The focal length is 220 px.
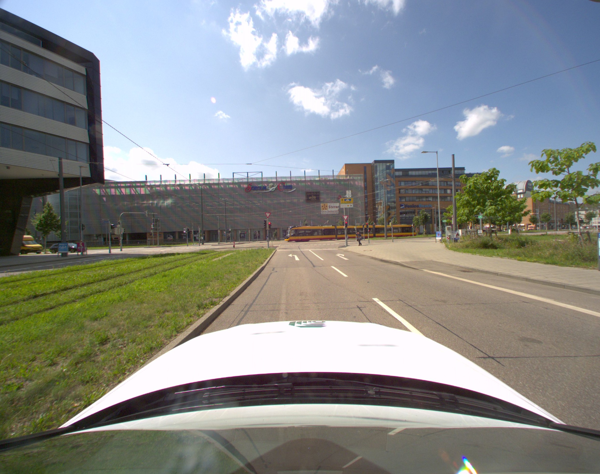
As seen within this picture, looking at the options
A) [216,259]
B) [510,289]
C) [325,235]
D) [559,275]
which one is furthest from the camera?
[325,235]

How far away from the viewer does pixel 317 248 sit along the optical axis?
26590 mm

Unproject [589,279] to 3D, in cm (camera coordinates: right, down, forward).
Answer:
(814, 122, 640)

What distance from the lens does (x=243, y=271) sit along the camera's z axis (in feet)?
27.4

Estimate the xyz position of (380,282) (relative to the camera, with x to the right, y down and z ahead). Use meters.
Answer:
(2.45, 1.48, 7.20)

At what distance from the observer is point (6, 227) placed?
24.4m

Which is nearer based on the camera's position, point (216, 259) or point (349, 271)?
point (349, 271)

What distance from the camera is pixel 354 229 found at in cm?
5837

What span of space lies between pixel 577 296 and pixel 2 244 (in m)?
43.6

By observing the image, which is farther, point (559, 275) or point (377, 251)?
point (377, 251)

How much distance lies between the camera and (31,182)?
24.6 meters

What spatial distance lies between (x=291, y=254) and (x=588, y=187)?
670 inches

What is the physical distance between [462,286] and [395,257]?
7.23m

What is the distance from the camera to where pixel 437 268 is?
9955 millimetres

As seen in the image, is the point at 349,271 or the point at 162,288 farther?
the point at 349,271

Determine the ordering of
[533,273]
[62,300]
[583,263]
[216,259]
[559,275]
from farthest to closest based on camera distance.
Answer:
[216,259], [583,263], [533,273], [559,275], [62,300]

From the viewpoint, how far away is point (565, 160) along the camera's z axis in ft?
34.1

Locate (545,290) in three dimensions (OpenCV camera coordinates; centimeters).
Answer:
(634, 141, 589)

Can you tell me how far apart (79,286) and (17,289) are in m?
1.33

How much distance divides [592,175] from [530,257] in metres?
4.62

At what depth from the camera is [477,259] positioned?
11.1 meters

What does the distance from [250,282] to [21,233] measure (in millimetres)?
34427

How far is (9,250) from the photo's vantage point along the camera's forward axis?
79.8 ft
